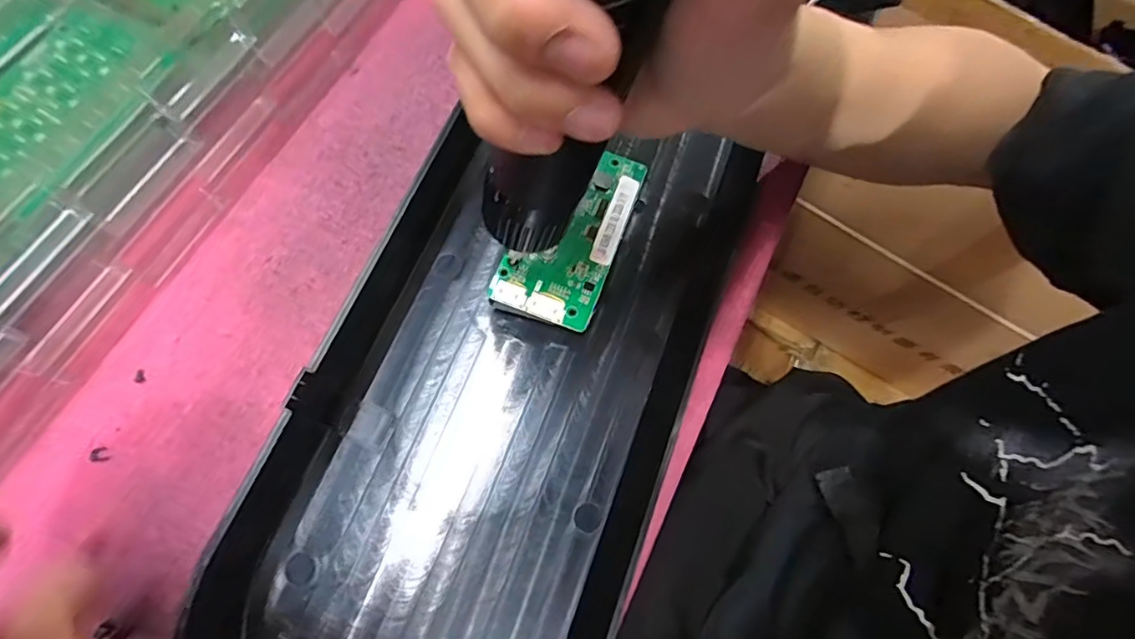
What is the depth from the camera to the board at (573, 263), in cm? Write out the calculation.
Opposite edges: (608, 150), (543, 322)
Real span across the line of sight ≈ 8.6 cm
Span in pixels = √((608 - 543)² + (322 - 150)²) = 184 px
Focal length ≈ 560 px
Depth = focal length × real span / span in pixels = 560 × 8.6 / 184 = 26.2 cm
